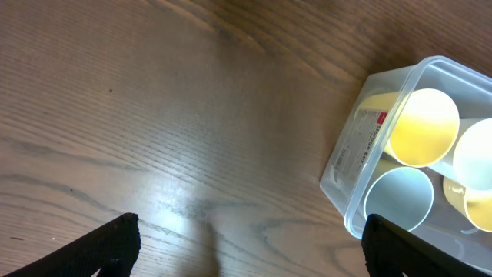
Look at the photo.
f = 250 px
the yellow cup @ <470, 201> forward separation from fingertips along the gripper's axis - 18 cm
the yellow cup @ <470, 201> left or right of hand - Right
